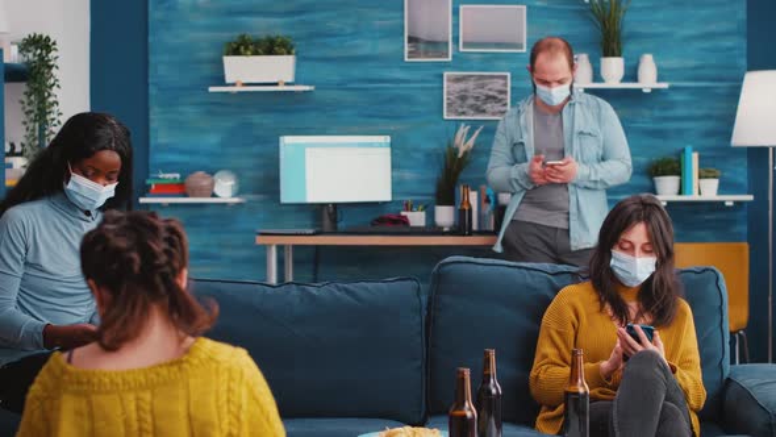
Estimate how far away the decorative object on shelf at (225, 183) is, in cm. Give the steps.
Opposite edges: (225, 169), (225, 197)
Actual span ≈ 15.8 cm
Apparent span = 197 − 169 = 28 px
Focal length ≈ 1110 px
Depth = focal length × actual span ÷ apparent span = 1110 × 15.8 ÷ 28 = 626.4 cm
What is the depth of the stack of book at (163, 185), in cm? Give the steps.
Opposite edges: (147, 185), (183, 184)
Actual span ≈ 20.7 cm
Apparent span = √((183 − 147)² + (185 − 184)²) = 36 px
Depth = focal length × actual span ÷ apparent span = 1110 × 20.7 ÷ 36 = 638.2 cm
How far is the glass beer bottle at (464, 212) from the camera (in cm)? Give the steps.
Opposite edges: (465, 184), (465, 234)
Actual span ≈ 25.9 cm
Apparent span = 234 − 184 = 50 px
Depth = focal length × actual span ÷ apparent span = 1110 × 25.9 ÷ 50 = 575.0 cm
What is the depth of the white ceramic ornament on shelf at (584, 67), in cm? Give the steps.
Opposite edges: (583, 53), (584, 85)
Actual span ≈ 17.6 cm
Apparent span = √((584 − 583)² + (85 − 53)²) = 32 px
Depth = focal length × actual span ÷ apparent span = 1110 × 17.6 ÷ 32 = 610.5 cm
